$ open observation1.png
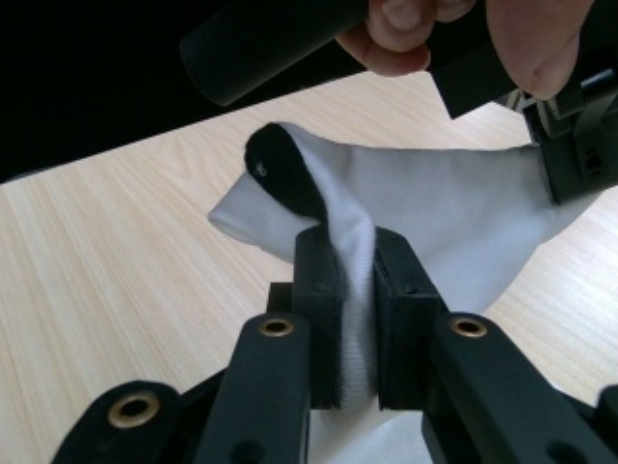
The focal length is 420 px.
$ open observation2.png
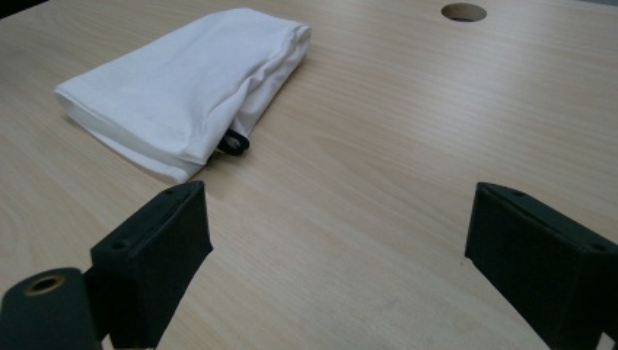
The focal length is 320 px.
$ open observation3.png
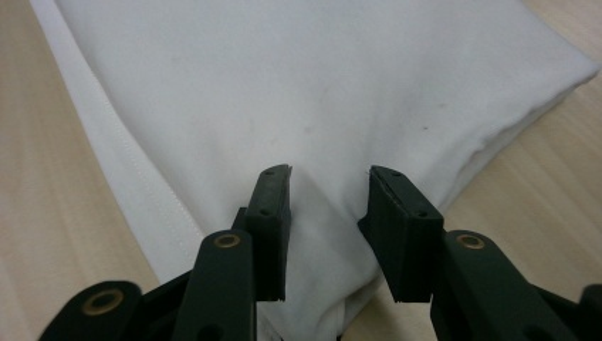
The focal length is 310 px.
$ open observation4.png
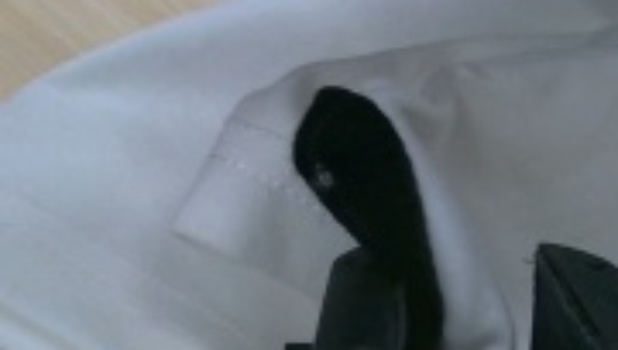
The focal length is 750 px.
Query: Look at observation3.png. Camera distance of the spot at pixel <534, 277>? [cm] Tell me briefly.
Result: Looks like 10.9 centimeters.
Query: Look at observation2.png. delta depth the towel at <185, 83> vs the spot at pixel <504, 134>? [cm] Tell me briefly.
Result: Roughly 3.7 centimeters.
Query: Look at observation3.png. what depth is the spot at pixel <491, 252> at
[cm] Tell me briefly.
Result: About 6.2 centimeters.
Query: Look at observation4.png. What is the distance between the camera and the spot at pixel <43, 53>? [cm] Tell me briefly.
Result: 23.5 centimeters, roughly.
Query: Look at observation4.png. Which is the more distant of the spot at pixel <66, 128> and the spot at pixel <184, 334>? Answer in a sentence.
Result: The spot at pixel <66, 128> is further away.
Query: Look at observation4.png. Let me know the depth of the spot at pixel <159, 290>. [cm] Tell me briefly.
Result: Depth: 16.2 centimeters.
